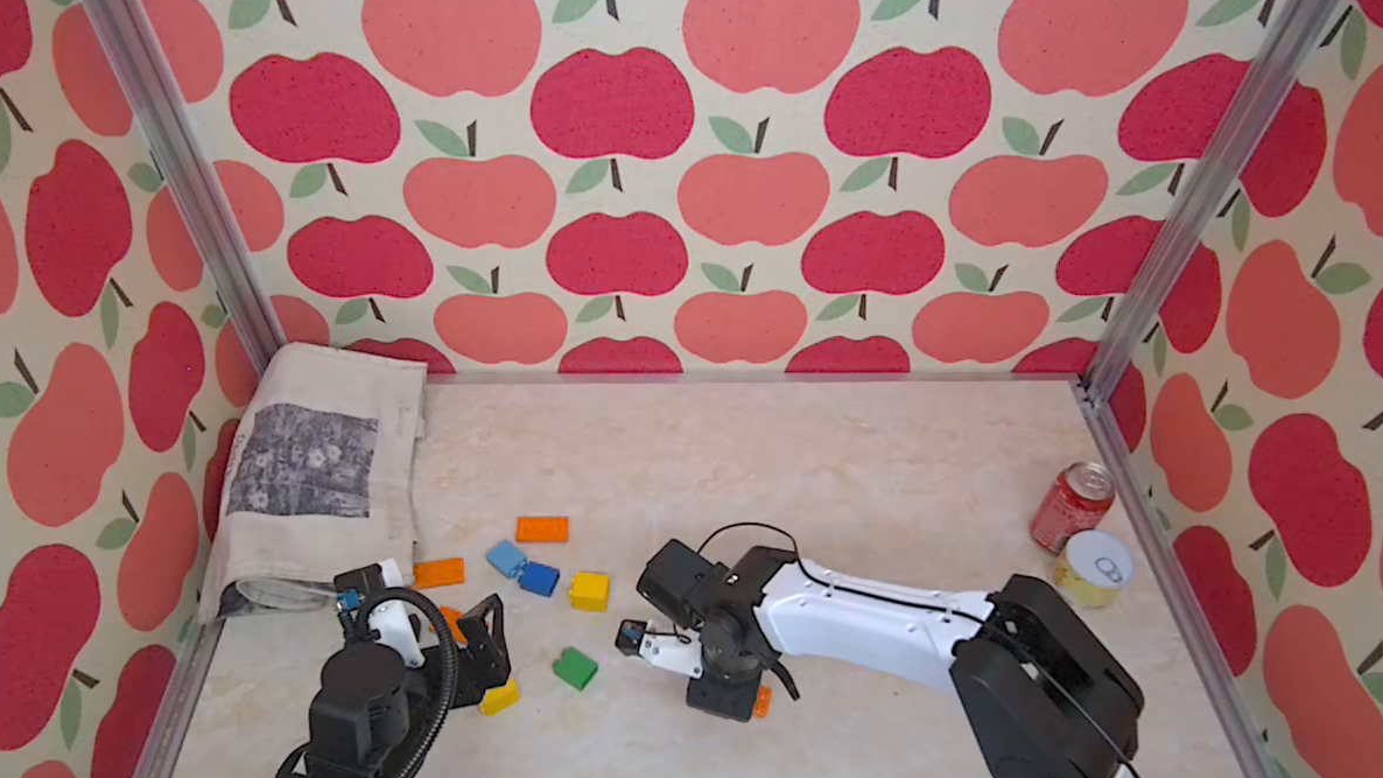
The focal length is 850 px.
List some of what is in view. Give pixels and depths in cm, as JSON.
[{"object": "yellow tin can", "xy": [1092, 568], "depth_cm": 96.1}, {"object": "red soda can", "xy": [1079, 499], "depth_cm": 97.0}]
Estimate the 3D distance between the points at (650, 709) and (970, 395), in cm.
66.2
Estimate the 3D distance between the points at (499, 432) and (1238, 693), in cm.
95.6
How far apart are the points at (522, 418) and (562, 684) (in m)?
0.410
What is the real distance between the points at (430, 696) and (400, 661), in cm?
9.4
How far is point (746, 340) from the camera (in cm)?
123.3
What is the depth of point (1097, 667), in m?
0.534
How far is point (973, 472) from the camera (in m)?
1.130
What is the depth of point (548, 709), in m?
0.921
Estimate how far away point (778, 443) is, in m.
1.174
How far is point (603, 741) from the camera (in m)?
0.897
